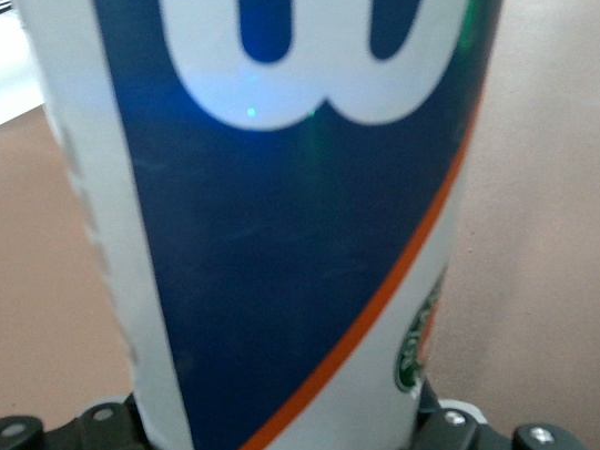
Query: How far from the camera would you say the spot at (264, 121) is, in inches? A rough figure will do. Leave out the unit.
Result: 2
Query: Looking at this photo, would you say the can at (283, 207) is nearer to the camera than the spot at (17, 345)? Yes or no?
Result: Yes
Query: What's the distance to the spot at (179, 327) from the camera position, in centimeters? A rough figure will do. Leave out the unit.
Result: 7
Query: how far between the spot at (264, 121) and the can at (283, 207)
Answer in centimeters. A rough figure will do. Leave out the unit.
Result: 1
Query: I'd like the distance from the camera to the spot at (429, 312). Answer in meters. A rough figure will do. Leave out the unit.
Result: 0.08
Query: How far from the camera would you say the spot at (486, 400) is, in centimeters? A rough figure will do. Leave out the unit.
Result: 19
